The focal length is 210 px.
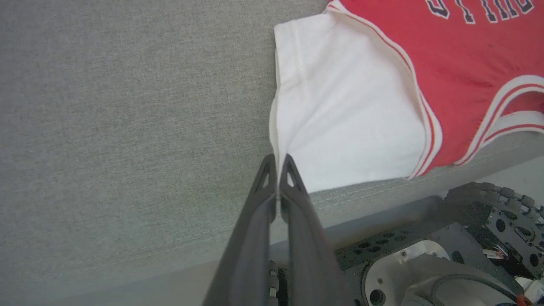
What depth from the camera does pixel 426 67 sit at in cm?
17.3

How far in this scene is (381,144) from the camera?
0.16m

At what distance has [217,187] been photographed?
154mm

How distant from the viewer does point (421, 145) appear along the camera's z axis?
0.17m

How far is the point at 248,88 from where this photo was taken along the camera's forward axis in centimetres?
15.9

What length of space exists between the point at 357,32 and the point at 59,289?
0.31 m

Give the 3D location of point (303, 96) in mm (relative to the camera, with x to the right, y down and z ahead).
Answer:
(23, -35, 149)

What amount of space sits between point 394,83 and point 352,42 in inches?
1.88

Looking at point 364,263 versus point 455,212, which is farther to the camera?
point 455,212

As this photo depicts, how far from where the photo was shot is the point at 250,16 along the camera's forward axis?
0.540 feet

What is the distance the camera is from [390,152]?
16.4 cm

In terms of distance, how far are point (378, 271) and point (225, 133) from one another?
1.258ft

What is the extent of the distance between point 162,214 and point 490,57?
1.043ft

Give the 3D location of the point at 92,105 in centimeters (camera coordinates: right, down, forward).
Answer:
(-12.7, -2.9, 14.3)

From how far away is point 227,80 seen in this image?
0.16 meters

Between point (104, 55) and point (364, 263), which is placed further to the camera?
point (364, 263)

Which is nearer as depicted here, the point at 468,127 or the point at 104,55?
the point at 104,55
